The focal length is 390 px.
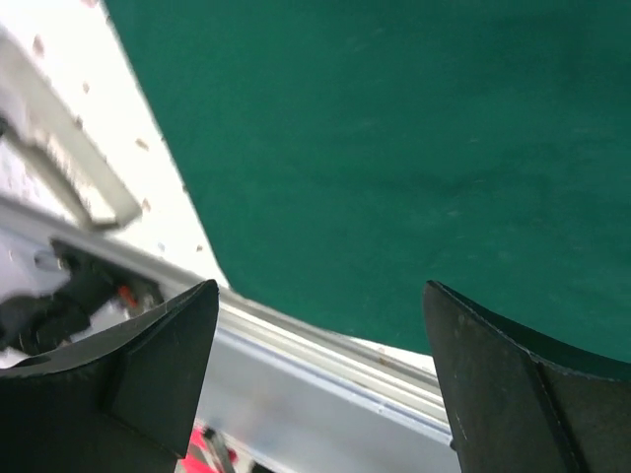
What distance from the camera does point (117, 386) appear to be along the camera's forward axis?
7.8 centimetres

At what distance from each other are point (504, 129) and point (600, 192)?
62mm

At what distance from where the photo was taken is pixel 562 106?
0.625ft

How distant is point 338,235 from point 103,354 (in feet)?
0.80

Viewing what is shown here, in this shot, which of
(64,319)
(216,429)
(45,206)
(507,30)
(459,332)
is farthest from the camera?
(216,429)

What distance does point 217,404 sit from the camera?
0.74 metres

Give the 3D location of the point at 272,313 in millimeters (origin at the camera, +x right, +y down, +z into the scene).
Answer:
(-59, 82, 449)

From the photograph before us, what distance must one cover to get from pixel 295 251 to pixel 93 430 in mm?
283

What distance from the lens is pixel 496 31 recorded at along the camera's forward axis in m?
0.18

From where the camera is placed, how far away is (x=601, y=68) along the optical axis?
0.17 meters

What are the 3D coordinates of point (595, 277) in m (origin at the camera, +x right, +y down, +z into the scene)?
(0.170, 0.022, 0.240)

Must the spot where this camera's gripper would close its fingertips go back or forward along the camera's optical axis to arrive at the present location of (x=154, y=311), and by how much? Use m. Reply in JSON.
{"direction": "back", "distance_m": 0.040}

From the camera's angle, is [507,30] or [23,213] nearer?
[507,30]

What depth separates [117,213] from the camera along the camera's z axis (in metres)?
0.40

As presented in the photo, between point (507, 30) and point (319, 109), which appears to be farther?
point (319, 109)

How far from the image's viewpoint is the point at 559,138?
20.0cm

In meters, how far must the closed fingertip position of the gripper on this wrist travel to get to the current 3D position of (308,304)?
0.25

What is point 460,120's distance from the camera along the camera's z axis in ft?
0.71

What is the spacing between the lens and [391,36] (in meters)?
0.20

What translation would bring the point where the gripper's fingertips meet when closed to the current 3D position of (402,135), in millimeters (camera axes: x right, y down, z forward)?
(50, -84, 88)

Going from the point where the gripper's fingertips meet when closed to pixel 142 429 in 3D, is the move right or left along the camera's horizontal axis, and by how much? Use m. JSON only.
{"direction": "left", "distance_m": 0.040}

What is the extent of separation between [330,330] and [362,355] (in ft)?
0.15

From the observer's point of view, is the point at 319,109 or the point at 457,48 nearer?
the point at 457,48

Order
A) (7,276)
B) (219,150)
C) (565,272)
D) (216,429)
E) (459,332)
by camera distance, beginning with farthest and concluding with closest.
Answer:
1. (216,429)
2. (7,276)
3. (219,150)
4. (565,272)
5. (459,332)

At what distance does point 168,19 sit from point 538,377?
0.959 feet

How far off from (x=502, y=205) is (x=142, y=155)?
311 mm

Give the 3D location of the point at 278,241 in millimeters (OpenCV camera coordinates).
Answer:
(-41, -1, 353)
